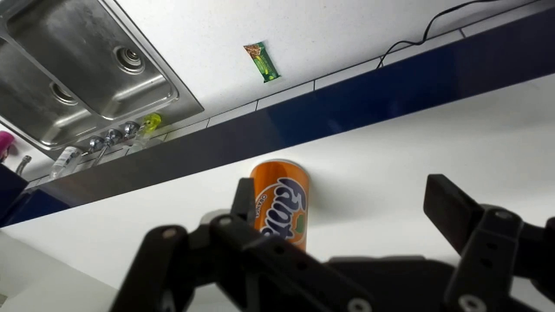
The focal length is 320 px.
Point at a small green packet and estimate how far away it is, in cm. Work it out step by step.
Location: (257, 51)
Edge pixels: (253, 44), (273, 79)
Size in pixels = sqrt((273 - 253)**2 + (79 - 44)**2) = 40 px
Physical size ~ 11.8 cm
Distance = focal length * physical size / size in pixels = 320 * 11.8 / 40 = 94.4 cm
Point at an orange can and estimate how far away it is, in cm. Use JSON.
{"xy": [280, 178], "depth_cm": 27.1}
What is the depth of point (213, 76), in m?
0.987
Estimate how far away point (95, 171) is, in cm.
42.4
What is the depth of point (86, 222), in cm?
40.2
